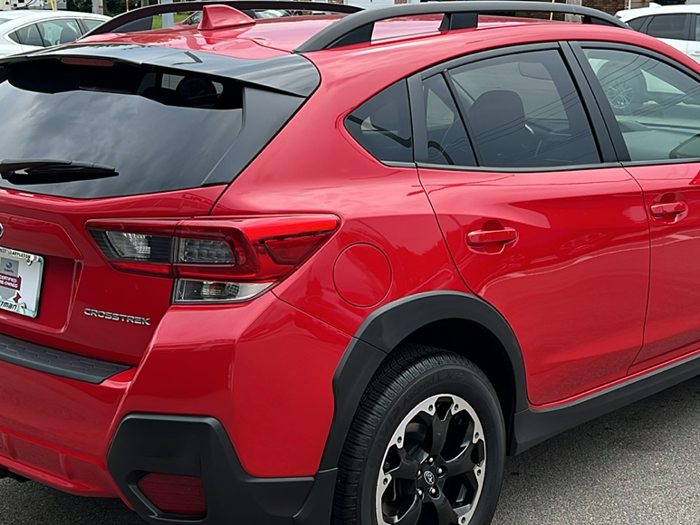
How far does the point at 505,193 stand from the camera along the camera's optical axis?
3.52m

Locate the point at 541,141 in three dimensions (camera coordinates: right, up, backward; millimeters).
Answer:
(623, 394, -3773)

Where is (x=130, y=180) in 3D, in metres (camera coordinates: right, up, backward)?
(-0.57, 0.21, -3.03)

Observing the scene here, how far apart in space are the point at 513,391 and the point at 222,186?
1.23 meters

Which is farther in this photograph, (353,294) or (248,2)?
(248,2)

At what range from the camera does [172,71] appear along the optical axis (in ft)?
10.5

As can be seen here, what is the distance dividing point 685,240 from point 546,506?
1092 millimetres

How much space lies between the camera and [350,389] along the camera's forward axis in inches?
120

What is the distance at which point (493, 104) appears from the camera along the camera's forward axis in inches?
146

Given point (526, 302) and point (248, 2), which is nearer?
point (526, 302)

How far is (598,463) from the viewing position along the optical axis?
14.6 ft

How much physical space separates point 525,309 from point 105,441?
134cm

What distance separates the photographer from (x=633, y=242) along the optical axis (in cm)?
395

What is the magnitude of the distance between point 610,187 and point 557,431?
2.74ft

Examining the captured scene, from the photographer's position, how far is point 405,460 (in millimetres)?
3288

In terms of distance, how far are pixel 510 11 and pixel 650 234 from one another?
0.92 m

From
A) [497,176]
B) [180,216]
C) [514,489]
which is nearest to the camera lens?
[180,216]

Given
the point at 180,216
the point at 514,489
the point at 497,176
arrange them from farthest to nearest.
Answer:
the point at 514,489 > the point at 497,176 > the point at 180,216

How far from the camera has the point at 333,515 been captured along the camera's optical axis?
313cm

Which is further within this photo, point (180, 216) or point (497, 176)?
point (497, 176)

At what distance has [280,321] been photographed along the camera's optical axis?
114 inches

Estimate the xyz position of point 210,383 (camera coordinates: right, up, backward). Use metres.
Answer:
(-0.34, -0.30, -2.87)

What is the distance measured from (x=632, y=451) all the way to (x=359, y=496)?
1.82 meters
